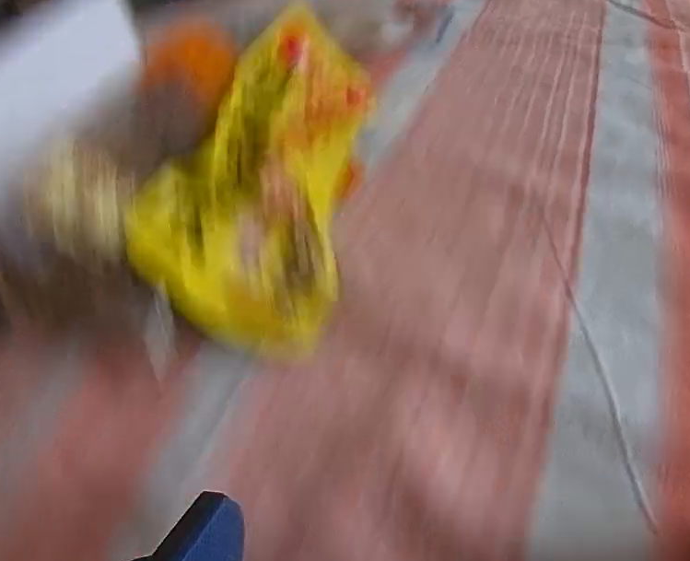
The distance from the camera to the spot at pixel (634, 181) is 17.7 centimeters.
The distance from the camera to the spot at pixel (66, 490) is 15.3 centimeters.
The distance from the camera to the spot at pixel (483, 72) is 26.7 centimeters.
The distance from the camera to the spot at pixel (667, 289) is 14.0 centimeters.
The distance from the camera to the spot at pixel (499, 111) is 23.3 centimeters.
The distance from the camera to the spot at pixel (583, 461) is 11.4 centimeters.
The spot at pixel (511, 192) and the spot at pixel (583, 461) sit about 10.4 centimeters from each other.
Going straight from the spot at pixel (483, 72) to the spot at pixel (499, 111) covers 4.6 centimeters.
